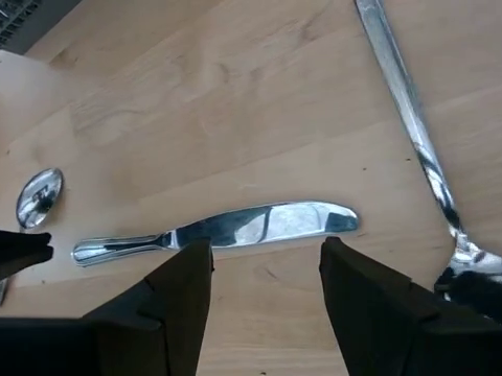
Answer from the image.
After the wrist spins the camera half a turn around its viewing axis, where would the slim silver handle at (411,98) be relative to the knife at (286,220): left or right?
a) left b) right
a
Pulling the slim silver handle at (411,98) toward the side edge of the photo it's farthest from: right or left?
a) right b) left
b
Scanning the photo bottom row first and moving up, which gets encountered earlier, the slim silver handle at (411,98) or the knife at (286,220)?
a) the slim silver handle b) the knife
b
